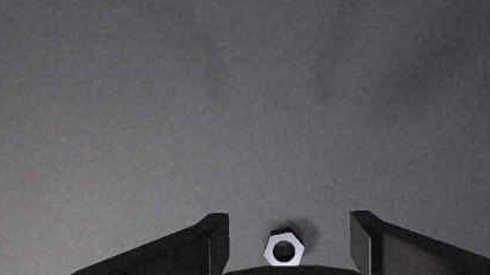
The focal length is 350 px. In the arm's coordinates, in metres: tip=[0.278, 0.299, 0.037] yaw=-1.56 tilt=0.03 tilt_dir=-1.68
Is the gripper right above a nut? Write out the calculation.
Nut: at (286, 259)
Going straight down, the gripper lands at: (284, 191)
Error right in the image ≈ -0.001 m
Error up in the image ≈ -0.048 m
Image right, in the arm's axes = (cos(yaw), sin(yaw)) = (cos(-1.56), sin(-1.56)) = (0.011, -1.000)
Image up, in the arm's axes = (-sin(yaw), cos(yaw)) = (1.000, 0.011)
Move = error right × image right + error up × image up = -0.001 × (0.011, -1.000) + (-0.048) × (1.000, 0.011) = (-0.048, 0.000) m
Target = tip + move = (0.278, 0.299) + (-0.048, 0.000) = (0.230, 0.299) m
Length of the move = √((-0.048)² + 0.000²) = 0.048 m
Lined up (within 0.02 m)? 0.048 ≥ 0.02, so no
